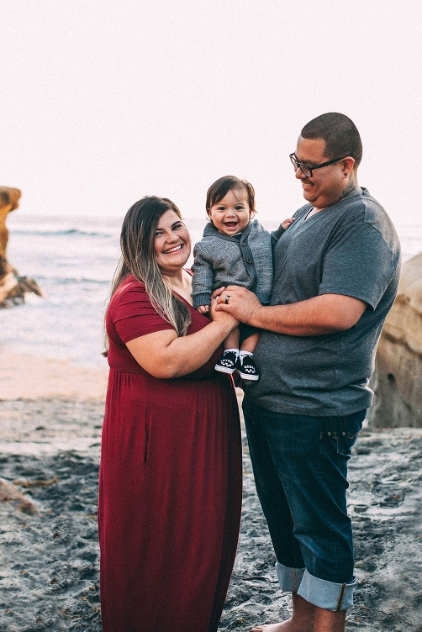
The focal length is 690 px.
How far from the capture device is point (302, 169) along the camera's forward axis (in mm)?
2615

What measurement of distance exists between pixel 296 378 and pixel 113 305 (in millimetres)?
756

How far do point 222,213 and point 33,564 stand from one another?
231 centimetres

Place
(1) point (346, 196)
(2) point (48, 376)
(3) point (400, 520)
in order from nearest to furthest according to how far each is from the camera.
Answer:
(1) point (346, 196) → (3) point (400, 520) → (2) point (48, 376)

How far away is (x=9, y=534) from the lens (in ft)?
14.2

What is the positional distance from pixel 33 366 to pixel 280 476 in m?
10.0

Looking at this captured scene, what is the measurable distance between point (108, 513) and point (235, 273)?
1080mm

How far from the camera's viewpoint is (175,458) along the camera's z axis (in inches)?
106

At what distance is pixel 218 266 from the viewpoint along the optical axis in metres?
2.92

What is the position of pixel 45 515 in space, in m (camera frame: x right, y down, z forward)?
(-1.09, 1.32, 4.68)

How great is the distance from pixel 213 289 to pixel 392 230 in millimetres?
786

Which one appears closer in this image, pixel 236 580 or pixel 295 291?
pixel 295 291

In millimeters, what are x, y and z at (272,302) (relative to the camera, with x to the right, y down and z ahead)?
(252, -57, 2811)

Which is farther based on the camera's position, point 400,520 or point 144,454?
point 400,520

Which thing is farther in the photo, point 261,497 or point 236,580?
point 236,580

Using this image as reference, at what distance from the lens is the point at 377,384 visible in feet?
23.0

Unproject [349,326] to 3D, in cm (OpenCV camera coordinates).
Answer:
(50, 4, 250)

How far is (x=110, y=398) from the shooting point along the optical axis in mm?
2798

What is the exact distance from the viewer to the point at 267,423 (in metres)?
2.76

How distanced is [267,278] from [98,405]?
6633 millimetres

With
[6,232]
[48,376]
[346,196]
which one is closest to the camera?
[346,196]

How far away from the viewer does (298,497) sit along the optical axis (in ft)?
8.85

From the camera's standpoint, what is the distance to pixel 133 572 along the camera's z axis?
2.75 m
